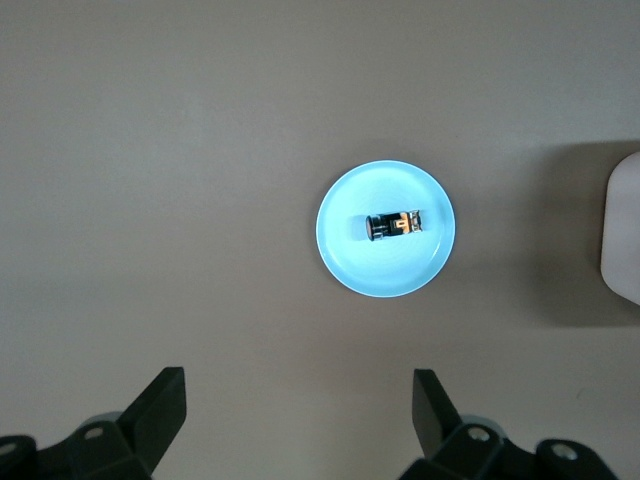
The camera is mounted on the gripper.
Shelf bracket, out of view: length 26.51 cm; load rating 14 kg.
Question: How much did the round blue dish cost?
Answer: I can't tell its price from the photo.

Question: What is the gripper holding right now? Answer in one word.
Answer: Nothing

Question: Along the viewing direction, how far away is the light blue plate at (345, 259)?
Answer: 54.7 cm.

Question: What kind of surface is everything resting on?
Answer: It's a plain, smooth grey surface.

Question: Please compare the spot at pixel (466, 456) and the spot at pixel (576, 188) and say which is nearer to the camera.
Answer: The spot at pixel (466, 456).

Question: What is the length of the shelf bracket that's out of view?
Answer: 26.51 cm

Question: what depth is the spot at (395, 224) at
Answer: 49.8 cm.

